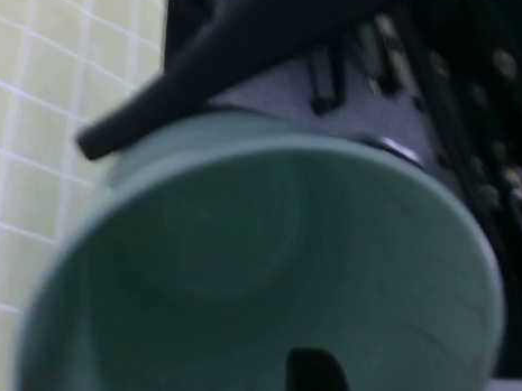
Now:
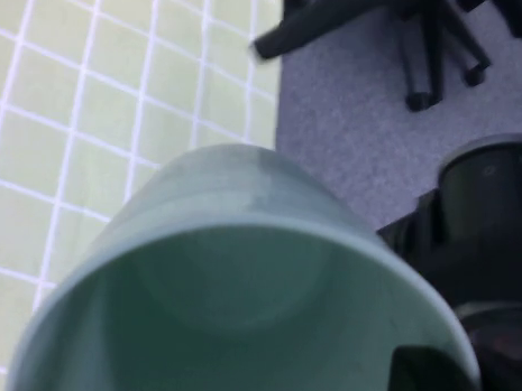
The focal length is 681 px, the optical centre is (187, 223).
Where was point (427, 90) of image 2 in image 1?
[330, 93]
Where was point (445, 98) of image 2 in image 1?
[347, 100]
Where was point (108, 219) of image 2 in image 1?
out of view
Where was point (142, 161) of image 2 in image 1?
[14, 157]
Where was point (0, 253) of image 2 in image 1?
out of view
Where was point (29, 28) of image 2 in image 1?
out of view
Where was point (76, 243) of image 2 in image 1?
out of view
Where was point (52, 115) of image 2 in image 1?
out of view
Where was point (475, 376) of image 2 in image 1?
on the gripper
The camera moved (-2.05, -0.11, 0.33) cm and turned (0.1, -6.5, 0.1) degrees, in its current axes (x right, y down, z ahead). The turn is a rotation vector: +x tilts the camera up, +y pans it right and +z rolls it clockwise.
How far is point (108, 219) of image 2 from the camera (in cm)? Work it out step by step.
In image 1: out of view, so can't triangulate
Estimated depth ≈ 27.8 cm
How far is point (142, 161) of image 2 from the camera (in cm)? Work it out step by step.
In image 1: (14, 157)
Lens distortion: small
Corrected for the turn = (14, 157) rotated by (-0.1, 6.5, -0.1) degrees = (94, 160)
Shift in x = 94 - 142 = -48 px
Pixels from centre = 94 - 187 = -93 px
Depth = (focal length × move right - pixels from centre × move ahead) / shift = (681 × (-2.05) - (-93) × 0.33) / (-48) = (-1396.05 - (-30.69)) / (-48) = -1365.36 / (-48) = 28.4 cm
